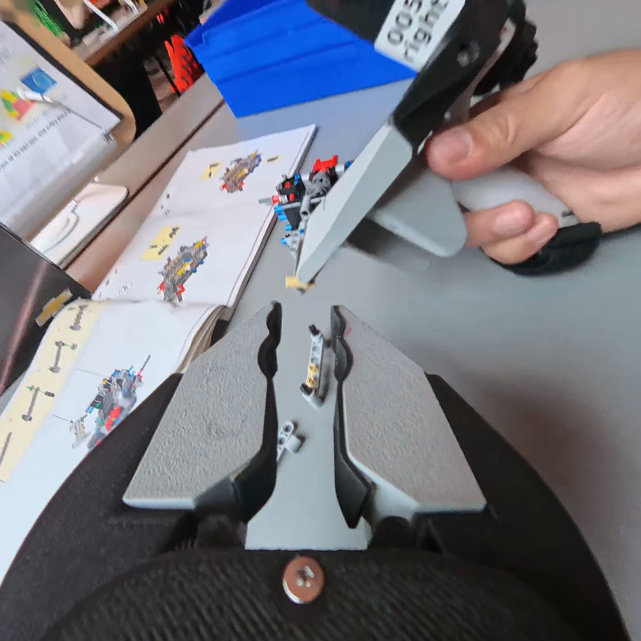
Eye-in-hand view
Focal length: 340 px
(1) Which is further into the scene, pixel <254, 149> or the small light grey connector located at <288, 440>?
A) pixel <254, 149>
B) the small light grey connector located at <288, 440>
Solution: A
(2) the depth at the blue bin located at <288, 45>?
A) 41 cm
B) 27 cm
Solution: A
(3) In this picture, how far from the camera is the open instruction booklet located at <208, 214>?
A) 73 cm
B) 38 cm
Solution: B
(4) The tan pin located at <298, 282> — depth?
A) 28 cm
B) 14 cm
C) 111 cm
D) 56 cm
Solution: B
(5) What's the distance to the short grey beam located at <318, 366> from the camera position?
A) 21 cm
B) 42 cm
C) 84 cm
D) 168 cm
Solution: A
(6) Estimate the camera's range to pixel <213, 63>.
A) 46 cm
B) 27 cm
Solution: A
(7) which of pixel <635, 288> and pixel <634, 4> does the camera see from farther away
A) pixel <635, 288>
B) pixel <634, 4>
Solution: B
